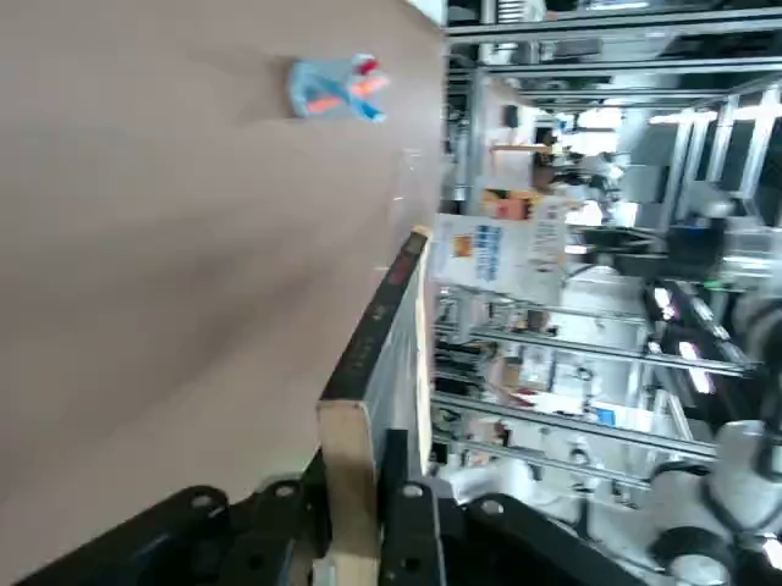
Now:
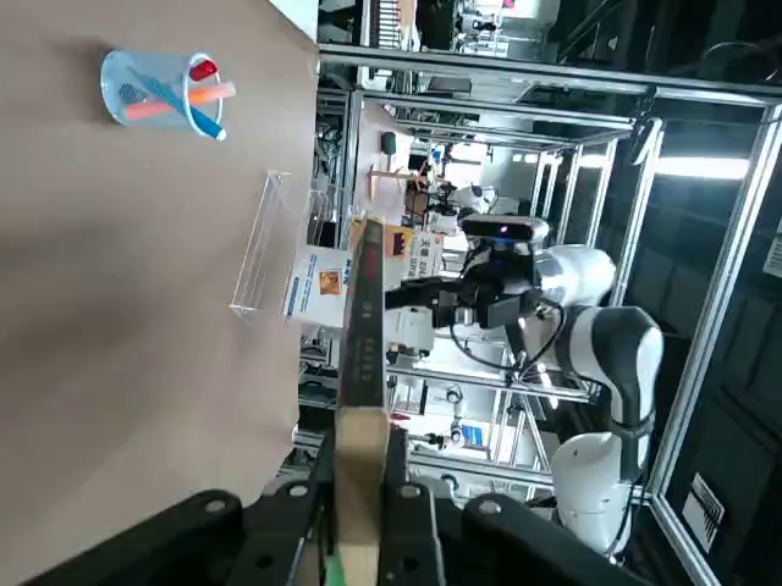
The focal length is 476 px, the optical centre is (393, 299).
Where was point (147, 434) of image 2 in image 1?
[319, 367]
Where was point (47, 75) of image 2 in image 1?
[259, 86]
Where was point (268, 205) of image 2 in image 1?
[405, 181]
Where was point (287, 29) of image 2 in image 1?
[417, 20]
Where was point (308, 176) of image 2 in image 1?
[436, 155]
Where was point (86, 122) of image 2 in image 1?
[278, 119]
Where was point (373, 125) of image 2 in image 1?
[496, 100]
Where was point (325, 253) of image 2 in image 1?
[458, 220]
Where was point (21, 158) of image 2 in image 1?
[246, 148]
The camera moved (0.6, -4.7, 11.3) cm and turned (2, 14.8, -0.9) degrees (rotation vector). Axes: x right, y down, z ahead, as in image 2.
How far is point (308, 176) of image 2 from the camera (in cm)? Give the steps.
Same point in image 1: (436, 155)
Lens distortion: small
With the camera's turn undone = (436, 155) rotated by (-2, -14.8, 0.9) degrees = (314, 171)
Shift in x = 314 - 308 = 6 px, too small to triangulate
Depth: about 132.3 cm
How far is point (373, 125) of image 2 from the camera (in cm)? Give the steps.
Same point in image 1: (496, 100)
Lens distortion: small
With the camera's turn undone = (496, 100) rotated by (-2, -14.8, 0.9) degrees = (374, 124)
Shift in x = 374 - 373 = 1 px, too small to triangulate
Depth: about 220.2 cm
